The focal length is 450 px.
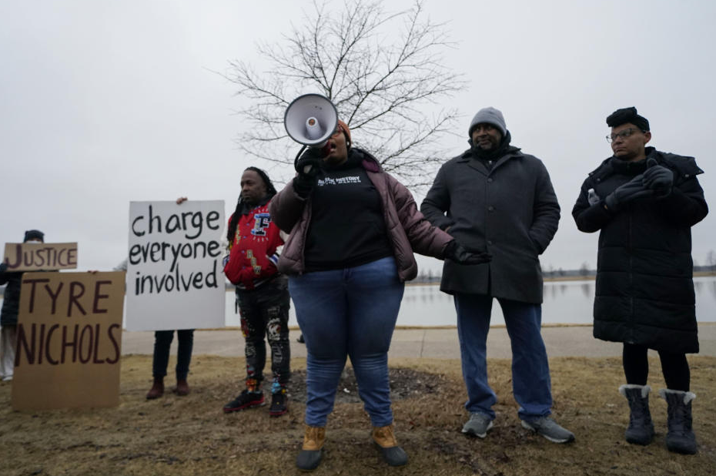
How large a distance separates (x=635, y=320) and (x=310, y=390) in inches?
73.5

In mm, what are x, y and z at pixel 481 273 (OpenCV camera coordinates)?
(737, 214, 2660)

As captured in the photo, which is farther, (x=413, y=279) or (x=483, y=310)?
(x=483, y=310)

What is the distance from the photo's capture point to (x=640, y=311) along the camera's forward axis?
8.29 ft

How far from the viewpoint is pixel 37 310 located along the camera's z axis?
3.75 meters

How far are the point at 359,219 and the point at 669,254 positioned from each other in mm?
1776

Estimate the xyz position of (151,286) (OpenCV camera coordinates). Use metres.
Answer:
(-1.90, 0.44, 4.08)

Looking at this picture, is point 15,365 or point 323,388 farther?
point 15,365

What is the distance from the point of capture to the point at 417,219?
2.50 meters

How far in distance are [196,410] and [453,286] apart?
7.32 feet

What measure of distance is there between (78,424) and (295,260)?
227cm

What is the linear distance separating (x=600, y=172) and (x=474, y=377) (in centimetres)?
153

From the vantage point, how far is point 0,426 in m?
3.20

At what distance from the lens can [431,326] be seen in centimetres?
959

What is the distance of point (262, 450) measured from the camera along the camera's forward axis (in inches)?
97.3

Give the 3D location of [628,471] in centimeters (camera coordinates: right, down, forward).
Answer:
(133, 115, 219)

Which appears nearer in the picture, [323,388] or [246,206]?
[323,388]

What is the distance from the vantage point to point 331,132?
2.18 metres

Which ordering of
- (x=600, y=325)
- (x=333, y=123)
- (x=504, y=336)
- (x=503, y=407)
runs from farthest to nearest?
(x=504, y=336), (x=503, y=407), (x=600, y=325), (x=333, y=123)

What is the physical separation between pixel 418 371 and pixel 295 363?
1661 millimetres

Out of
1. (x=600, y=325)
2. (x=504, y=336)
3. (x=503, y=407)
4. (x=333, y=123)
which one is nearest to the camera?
(x=333, y=123)

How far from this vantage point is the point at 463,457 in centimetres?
235

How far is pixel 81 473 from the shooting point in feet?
7.51
